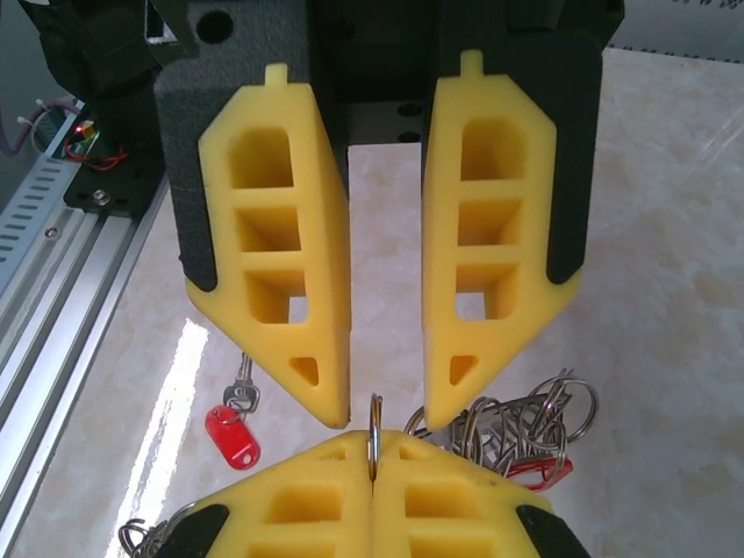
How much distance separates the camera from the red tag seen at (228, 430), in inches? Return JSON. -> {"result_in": 12.5}
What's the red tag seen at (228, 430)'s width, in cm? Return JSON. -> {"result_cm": 2.4}
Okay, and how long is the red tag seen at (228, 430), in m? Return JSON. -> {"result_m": 0.049}
